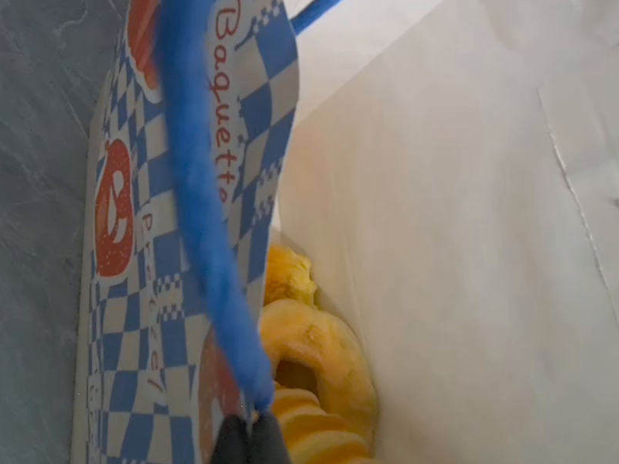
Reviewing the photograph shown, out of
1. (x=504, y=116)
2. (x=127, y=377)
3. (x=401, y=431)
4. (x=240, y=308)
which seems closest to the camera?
(x=240, y=308)

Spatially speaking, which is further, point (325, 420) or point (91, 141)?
point (91, 141)

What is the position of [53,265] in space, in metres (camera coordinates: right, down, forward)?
(-0.168, 0.020, 0.328)

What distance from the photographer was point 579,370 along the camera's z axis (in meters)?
0.227

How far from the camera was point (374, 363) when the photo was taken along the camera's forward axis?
0.335 meters

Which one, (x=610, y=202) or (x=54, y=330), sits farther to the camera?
(x=54, y=330)

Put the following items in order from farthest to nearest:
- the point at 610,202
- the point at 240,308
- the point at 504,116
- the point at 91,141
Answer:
the point at 91,141
the point at 504,116
the point at 610,202
the point at 240,308

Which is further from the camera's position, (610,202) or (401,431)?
(401,431)

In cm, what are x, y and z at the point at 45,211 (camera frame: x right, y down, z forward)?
(-17.8, -1.3, 33.3)

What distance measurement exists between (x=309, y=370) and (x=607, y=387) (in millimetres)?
161

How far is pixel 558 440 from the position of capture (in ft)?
0.773

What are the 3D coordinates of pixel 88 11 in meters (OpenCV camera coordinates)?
(-0.177, -0.164, 0.378)

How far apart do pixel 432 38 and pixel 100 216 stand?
0.591ft

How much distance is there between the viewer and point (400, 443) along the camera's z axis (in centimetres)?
31.7

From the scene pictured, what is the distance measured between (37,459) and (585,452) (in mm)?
276

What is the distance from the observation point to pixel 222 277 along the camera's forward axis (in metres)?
0.095

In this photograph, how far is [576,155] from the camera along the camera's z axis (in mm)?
216

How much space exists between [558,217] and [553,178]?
0.015 meters

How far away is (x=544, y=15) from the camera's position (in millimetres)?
213

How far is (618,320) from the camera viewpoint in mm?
213

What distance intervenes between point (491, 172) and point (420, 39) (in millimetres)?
72

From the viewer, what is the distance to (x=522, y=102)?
0.759 ft
